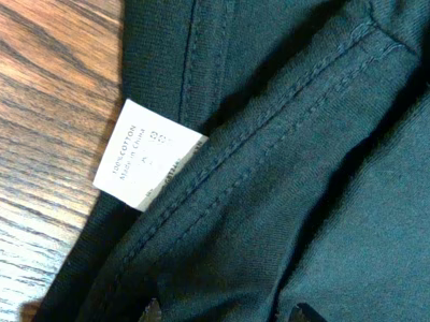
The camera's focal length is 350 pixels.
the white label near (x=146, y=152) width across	2 cm
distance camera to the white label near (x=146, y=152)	10 cm
